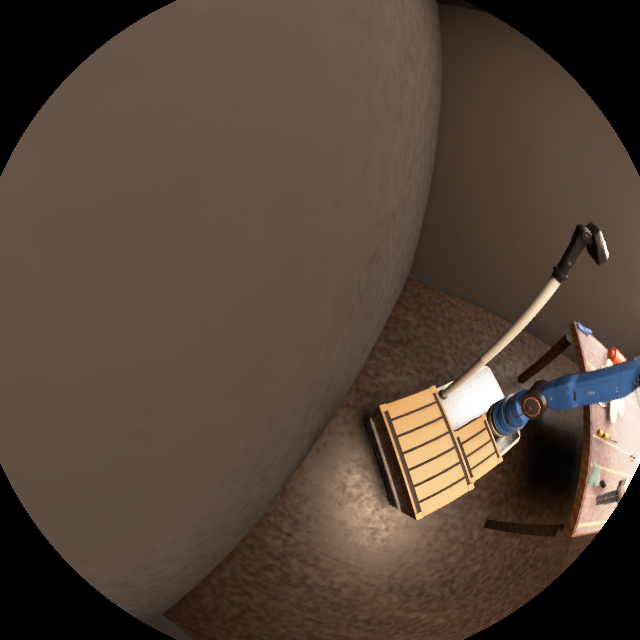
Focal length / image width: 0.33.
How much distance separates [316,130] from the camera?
0.513 ft

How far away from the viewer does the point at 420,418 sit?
0.705 m

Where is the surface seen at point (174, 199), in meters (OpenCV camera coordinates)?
(-0.088, -0.073, 0.092)

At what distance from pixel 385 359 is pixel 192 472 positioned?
1345 mm

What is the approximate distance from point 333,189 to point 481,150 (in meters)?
1.598

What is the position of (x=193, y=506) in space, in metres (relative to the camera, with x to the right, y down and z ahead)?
(-0.214, 0.316, 0.211)

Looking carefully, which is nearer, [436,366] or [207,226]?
[207,226]

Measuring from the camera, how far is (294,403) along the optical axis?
438mm

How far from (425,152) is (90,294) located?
3.879ft

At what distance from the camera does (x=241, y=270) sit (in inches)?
6.70

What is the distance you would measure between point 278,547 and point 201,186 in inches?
56.49

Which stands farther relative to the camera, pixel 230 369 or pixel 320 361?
pixel 320 361

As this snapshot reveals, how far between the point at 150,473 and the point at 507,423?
121.4cm

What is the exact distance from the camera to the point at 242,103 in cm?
8.5

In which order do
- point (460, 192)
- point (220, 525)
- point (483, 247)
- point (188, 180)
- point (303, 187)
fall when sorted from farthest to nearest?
1. point (483, 247)
2. point (460, 192)
3. point (220, 525)
4. point (303, 187)
5. point (188, 180)

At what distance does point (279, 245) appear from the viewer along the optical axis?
0.200 metres

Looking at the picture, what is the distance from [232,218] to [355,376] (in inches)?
47.76

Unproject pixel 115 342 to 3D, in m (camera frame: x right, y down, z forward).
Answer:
(-0.129, 0.014, 0.088)

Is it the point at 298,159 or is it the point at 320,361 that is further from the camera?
the point at 320,361

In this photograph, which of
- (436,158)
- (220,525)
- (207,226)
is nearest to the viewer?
(207,226)

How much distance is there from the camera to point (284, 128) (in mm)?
127

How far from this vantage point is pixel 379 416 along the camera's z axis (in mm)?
776

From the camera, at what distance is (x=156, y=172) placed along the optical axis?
7.2 cm
